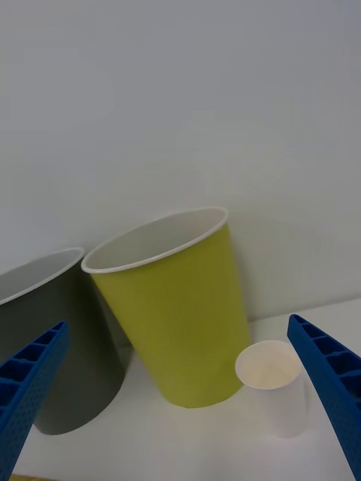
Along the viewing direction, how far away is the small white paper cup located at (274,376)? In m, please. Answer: 0.325 m
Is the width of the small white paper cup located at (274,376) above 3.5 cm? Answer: yep
